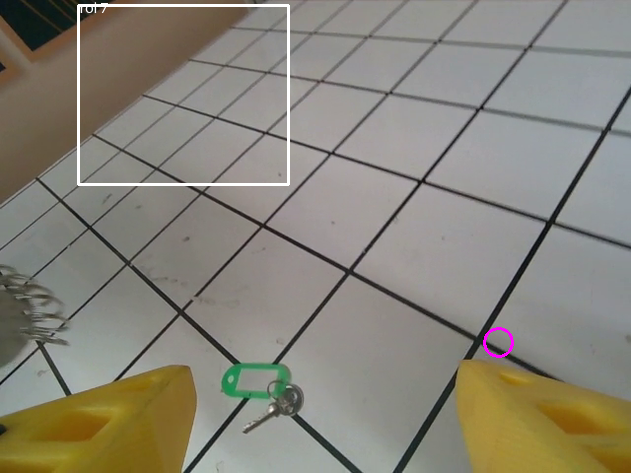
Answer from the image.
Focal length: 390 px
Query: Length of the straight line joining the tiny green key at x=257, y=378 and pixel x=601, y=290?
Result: Around 0.217 meters.
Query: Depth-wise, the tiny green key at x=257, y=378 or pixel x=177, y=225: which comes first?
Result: The tiny green key at x=257, y=378 is closer.
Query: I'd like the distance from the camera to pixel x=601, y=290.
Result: Approximately 0.224 meters.
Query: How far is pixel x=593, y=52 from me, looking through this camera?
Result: That's 0.351 meters.
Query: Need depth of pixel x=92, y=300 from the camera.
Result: It's roughly 0.358 meters from the lens.
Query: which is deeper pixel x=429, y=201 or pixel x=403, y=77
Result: That's pixel x=403, y=77.
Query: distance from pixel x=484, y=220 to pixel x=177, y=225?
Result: Close to 0.279 meters.
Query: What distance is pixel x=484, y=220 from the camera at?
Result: Somewhere near 0.278 meters.
